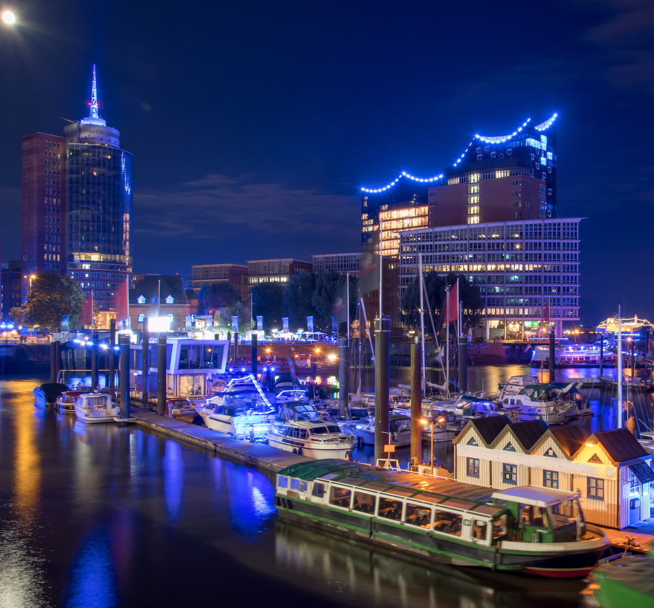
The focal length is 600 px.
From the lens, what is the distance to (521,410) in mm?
43594

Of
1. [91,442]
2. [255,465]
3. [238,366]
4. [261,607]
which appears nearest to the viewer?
[261,607]

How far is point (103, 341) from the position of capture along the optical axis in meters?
78.6

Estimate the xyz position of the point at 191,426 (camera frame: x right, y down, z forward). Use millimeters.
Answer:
(-8985, 8088, 39719)

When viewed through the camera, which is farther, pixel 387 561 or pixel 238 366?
pixel 238 366

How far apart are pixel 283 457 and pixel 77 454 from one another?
13.5 meters

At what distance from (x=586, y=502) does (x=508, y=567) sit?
459 centimetres

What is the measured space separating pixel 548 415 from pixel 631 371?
3382 cm

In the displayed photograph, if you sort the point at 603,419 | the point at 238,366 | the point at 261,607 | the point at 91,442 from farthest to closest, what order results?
1. the point at 238,366
2. the point at 603,419
3. the point at 91,442
4. the point at 261,607

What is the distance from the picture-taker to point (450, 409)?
4134 cm

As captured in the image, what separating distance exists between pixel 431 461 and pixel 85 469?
17877 mm

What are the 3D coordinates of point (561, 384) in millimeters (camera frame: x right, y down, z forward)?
(19556, 6739, 50062)

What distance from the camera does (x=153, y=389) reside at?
60094 mm

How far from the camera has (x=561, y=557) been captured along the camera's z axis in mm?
15641

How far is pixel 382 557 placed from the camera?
59.2 ft

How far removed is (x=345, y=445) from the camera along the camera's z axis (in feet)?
99.6

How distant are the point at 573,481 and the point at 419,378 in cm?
672

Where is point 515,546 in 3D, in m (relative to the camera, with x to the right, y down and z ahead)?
(4.98, 6.40, 15.82)

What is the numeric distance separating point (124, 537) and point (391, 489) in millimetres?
9348

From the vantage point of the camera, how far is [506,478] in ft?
70.4

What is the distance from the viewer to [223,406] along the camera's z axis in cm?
3934

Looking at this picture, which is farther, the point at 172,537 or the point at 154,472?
the point at 154,472

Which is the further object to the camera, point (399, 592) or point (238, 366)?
point (238, 366)
